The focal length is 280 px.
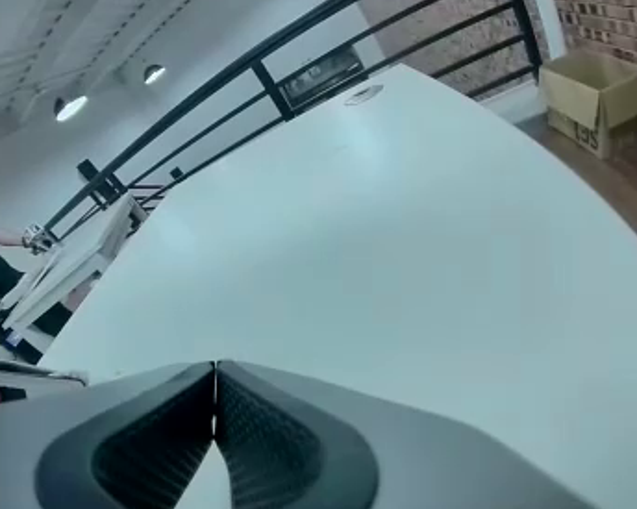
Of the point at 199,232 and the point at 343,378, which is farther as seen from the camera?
the point at 199,232

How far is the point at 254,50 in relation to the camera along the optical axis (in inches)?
46.53

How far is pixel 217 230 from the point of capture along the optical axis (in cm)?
31.4

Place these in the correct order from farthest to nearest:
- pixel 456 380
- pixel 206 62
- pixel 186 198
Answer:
pixel 206 62
pixel 186 198
pixel 456 380

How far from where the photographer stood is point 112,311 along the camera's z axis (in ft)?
0.927

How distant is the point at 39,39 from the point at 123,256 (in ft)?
13.842

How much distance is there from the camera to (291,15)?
4506 mm

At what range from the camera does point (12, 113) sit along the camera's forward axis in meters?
2.245

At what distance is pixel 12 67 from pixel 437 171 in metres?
4.666

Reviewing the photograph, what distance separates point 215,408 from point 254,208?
243 millimetres

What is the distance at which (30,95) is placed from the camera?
7.228 ft

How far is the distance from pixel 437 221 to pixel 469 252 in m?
0.032

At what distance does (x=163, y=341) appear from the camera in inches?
7.99

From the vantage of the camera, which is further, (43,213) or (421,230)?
(43,213)

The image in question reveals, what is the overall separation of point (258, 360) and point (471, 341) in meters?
0.106

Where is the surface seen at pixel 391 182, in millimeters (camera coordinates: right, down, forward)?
(59, -55, 223)

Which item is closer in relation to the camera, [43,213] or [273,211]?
[273,211]

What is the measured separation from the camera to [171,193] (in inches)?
23.65

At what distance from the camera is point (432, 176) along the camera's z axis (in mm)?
203

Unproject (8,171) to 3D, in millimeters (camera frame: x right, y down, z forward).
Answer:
(-4295, -1146, 2245)

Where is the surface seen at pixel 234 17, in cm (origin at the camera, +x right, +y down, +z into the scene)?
(-135.5, -478.7, 434.2)

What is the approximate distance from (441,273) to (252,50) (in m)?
1.503

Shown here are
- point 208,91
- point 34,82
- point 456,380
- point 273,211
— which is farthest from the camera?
point 34,82
